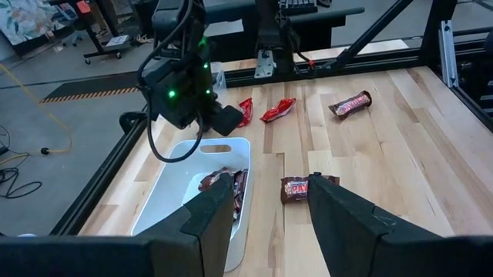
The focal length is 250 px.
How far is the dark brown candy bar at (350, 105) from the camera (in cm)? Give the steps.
True span ≈ 8.8 cm
Opposite edges: (334, 113), (370, 97)
Span in the image = √((370 − 334)² + (113 − 97)²) = 39 px
Depth = focal length × true span / span in the image = 250 × 8.8 / 39 = 56.4 cm
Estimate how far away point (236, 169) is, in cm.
45.9
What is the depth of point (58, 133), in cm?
242.6
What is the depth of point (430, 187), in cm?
37.6
